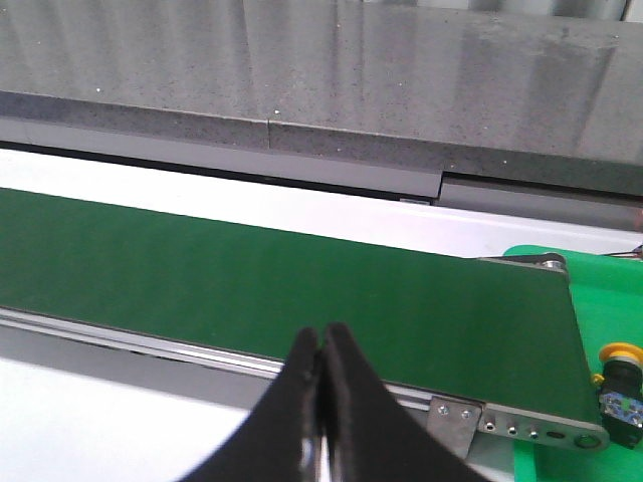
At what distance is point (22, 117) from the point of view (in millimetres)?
686

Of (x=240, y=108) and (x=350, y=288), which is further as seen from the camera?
(x=240, y=108)

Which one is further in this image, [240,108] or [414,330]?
[240,108]

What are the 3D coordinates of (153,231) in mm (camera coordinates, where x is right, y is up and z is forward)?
(-158, -2, 475)

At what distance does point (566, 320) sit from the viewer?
0.397m

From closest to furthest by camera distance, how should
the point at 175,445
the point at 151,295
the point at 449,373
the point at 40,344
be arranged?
the point at 449,373 < the point at 175,445 < the point at 151,295 < the point at 40,344

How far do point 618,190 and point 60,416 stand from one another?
0.600 m

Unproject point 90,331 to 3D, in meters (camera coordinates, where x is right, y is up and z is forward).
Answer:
(-0.176, -0.079, 0.385)

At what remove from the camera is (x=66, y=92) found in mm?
648

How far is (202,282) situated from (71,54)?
52.4 centimetres

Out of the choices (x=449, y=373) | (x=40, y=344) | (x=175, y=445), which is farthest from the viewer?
(x=40, y=344)

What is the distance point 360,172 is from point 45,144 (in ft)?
1.504

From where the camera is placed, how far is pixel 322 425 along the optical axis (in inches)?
3.55

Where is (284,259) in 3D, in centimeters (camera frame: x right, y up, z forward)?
(-3.0, -2.7, 44.7)

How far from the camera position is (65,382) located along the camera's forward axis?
42.3 centimetres

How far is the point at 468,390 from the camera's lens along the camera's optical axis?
1.130 feet

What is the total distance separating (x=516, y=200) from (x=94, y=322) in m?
0.490

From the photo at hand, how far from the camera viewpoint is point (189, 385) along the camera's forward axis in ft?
1.392

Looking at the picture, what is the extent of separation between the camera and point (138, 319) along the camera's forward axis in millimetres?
388

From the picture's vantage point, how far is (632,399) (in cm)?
38.5

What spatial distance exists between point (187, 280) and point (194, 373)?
0.083 metres

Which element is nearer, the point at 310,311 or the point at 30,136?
the point at 310,311

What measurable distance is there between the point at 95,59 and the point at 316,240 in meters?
0.498
